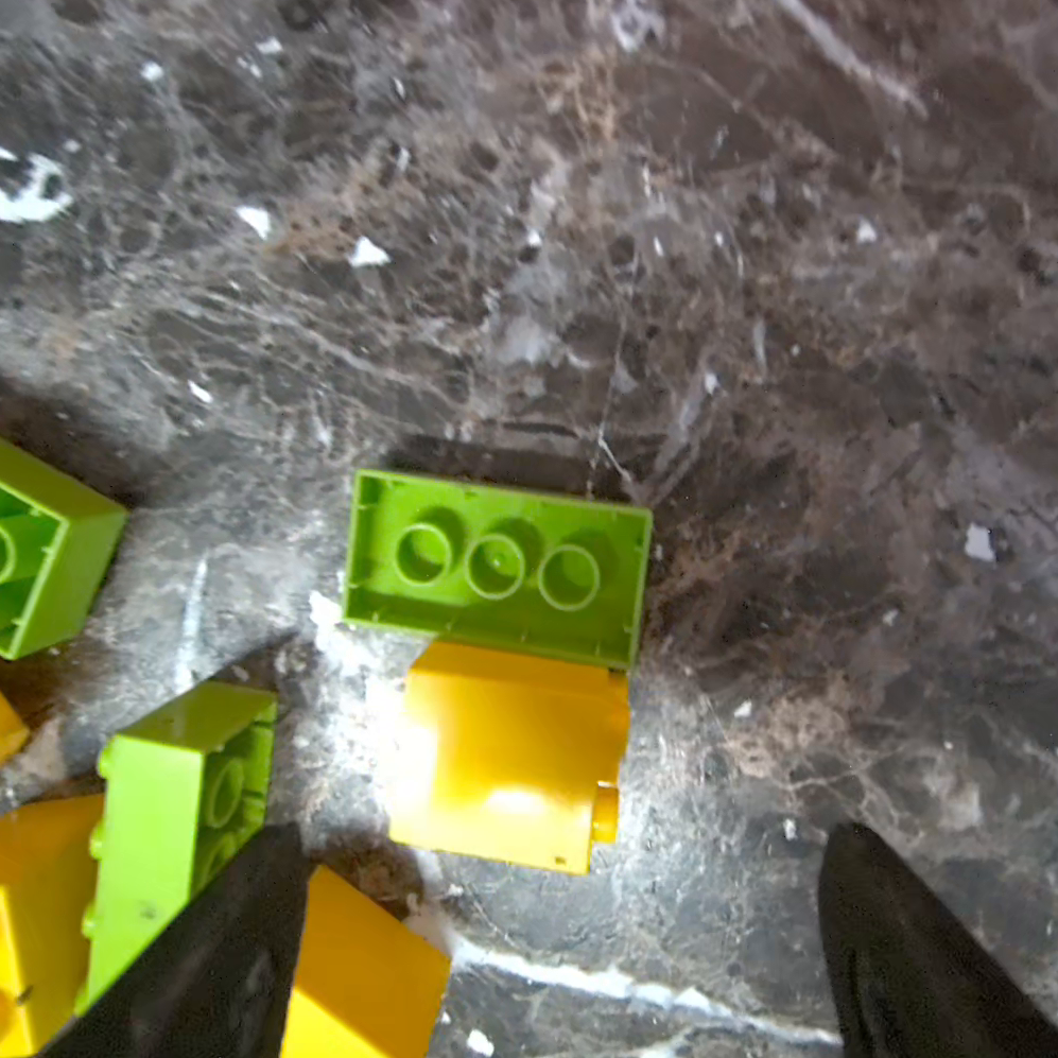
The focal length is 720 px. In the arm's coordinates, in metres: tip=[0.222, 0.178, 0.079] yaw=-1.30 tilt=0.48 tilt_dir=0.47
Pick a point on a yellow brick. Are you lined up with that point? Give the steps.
Yellow brick: at (504, 753)
Going straight down, the gripper lands at: (571, 743)
Error right in the picture ≈ -0.013 m
Error up in the picture ≈ -0.003 m
Picture right, in the arm's axes = (cos(yaw), sin(yaw)) = (cos(-1.30), sin(-1.30)) = (0.267, -0.964)
Picture up, in the arm's axes = (-sin(yaw), cos(yaw)) = (0.964, 0.267)
Move = error right · picture right + error up · picture up = -0.013 · (0.267, -0.964) + (-0.003) · (0.964, 0.267) = (-0.006, 0.012) m
Goal = tip + move = (0.222, 0.178) + (-0.006, 0.012) = (0.216, 0.190) m
Distance to move = √((-0.006)² + 0.012²) = 0.013 m
Lined up (within 0.02 m)? 0.013 < 0.02, so yes
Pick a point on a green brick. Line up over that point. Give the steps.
Green brick: at (493, 568)
Going straight down, the gripper lands at: (571, 743)
Error right in the picture ≈ -0.019 m
Error up in the picture ≈ 0.026 m
Picture right, in the arm's axes = (cos(yaw), sin(yaw)) = (cos(-1.30), sin(-1.30)) = (0.267, -0.964)
Picture up, in the arm's axes = (-sin(yaw), cos(yaw)) = (0.964, 0.267)
Move = error right · picture right + error up · picture up = -0.019 · (0.267, -0.964) + 0.026 · (0.964, 0.267) = (0.020, 0.025) m
Goal = tip + move = (0.222, 0.178) + (0.020, 0.025) = (0.242, 0.203) m
Distance to move = √(0.020² + 0.025²) = 0.032 m
Lined up before moving (within 0.02 m)? 0.032 ≥ 0.02, so no
